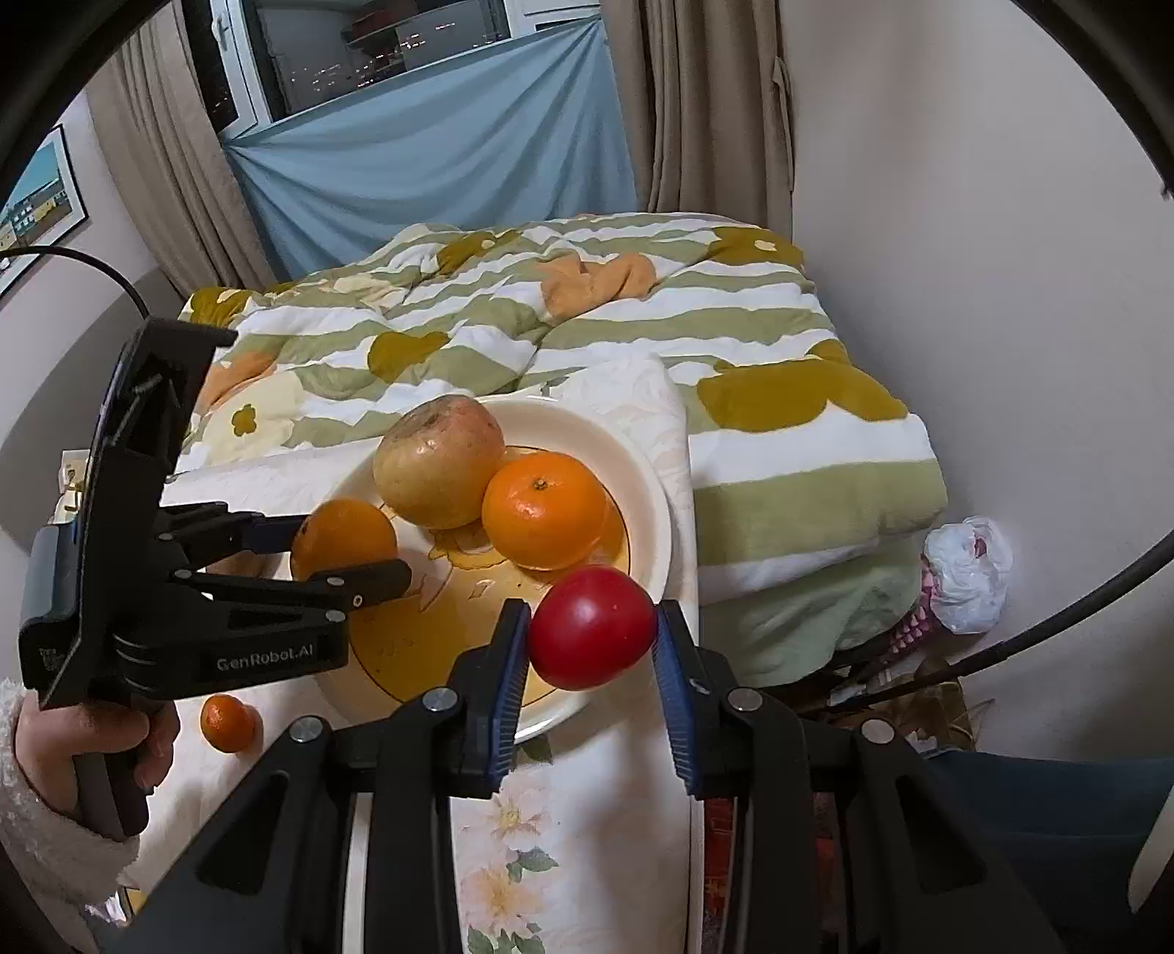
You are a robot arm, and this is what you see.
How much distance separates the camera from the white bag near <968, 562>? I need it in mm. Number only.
427
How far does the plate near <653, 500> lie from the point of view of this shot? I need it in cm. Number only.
20.3
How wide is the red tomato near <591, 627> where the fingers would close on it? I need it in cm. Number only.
3.5
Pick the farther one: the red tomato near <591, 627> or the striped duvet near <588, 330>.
striped duvet
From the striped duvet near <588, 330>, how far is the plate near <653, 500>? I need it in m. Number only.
0.560
